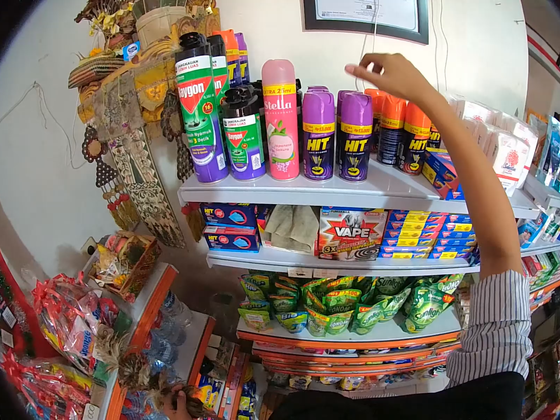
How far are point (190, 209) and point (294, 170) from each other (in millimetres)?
260

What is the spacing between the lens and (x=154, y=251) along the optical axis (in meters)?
0.525

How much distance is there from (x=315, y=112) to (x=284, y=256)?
32.5 centimetres

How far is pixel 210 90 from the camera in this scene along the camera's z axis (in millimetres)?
310

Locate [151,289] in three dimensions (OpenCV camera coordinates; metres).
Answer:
(-0.374, 0.223, 0.508)

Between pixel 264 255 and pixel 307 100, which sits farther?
pixel 264 255

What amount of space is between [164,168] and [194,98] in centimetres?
65.0

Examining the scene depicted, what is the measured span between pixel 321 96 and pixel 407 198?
8.57 inches

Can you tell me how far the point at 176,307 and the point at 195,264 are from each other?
56.1cm

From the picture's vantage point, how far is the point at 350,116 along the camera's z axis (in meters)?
0.299

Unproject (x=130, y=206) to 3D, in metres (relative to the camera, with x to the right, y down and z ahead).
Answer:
(-0.505, -0.014, 0.600)

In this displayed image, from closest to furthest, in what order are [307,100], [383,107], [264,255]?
[307,100] < [383,107] < [264,255]

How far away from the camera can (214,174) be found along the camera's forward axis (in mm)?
397

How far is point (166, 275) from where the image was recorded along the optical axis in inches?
21.46

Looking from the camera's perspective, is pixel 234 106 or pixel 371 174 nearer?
pixel 234 106

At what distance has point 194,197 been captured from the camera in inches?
15.71

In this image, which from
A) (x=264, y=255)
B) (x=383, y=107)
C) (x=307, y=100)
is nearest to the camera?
(x=307, y=100)

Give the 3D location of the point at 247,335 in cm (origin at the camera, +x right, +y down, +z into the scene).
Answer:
(-13.0, 47.2, 70.6)

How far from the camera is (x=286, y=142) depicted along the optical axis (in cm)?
33.7

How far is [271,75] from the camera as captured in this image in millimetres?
285

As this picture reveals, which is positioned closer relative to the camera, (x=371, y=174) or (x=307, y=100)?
(x=307, y=100)

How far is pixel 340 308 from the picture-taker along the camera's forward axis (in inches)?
24.20

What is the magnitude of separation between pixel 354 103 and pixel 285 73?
115 millimetres
